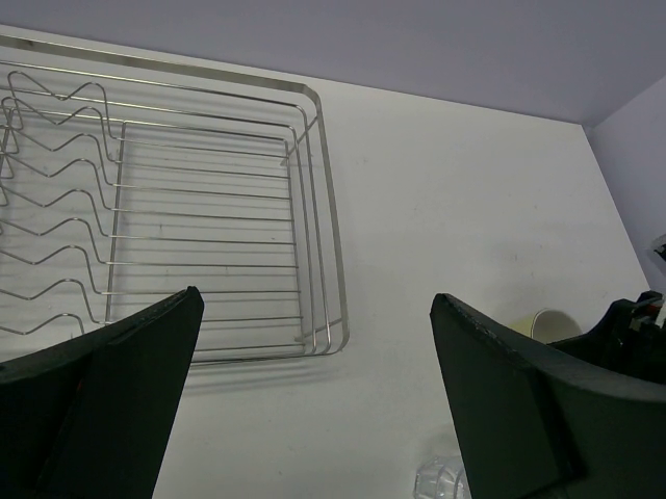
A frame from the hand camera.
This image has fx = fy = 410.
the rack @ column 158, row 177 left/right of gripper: Left
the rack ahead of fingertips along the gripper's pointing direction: 290 millimeters
